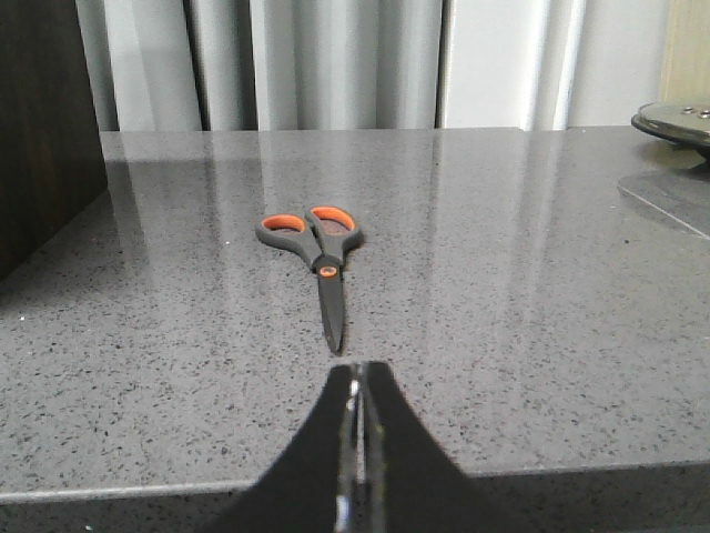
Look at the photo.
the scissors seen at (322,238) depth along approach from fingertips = 27.5 cm
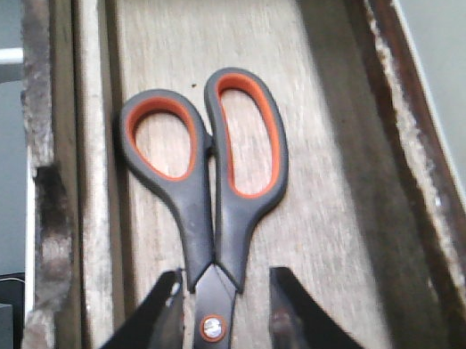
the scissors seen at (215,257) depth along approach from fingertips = 6.5 cm
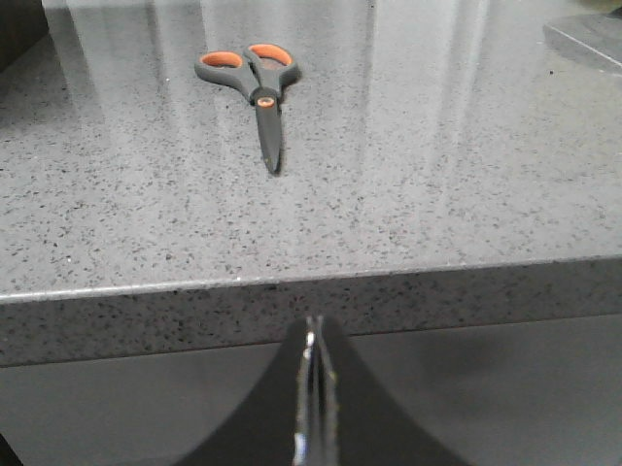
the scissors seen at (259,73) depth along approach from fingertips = 27.4 cm
